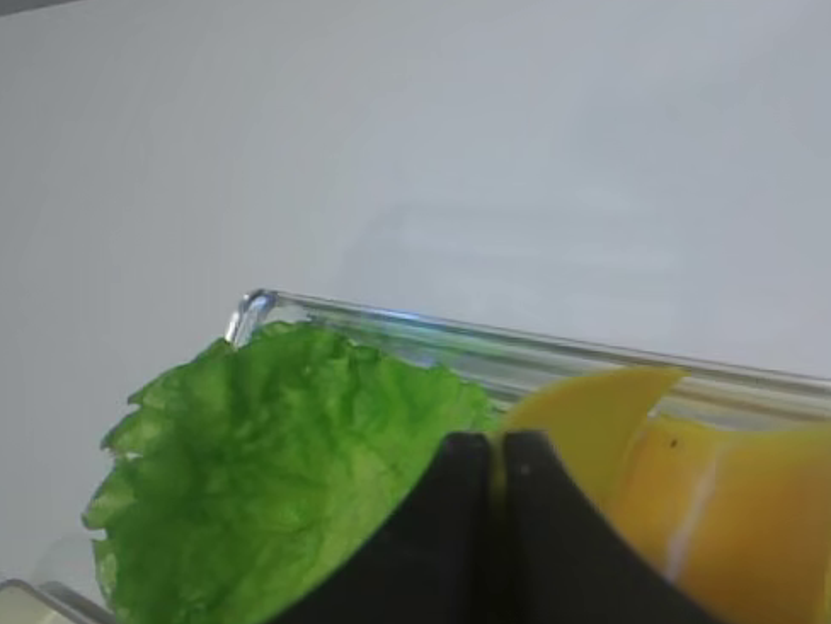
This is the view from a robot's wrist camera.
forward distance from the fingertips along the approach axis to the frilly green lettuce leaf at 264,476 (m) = 0.117
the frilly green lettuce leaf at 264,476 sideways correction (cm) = 7.1 to the left
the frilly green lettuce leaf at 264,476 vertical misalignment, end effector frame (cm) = 7.0 down
